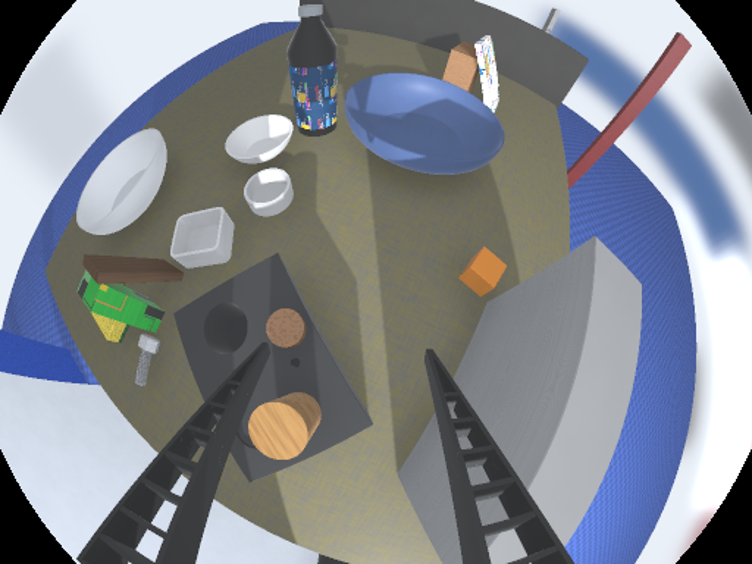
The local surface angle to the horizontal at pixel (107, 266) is 68°.
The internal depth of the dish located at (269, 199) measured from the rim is 2 cm.
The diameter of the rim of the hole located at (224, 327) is 5 cm.
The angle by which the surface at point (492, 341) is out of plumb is 0°.
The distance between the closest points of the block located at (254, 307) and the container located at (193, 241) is 6 cm.
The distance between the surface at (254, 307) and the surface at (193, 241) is 17 cm.
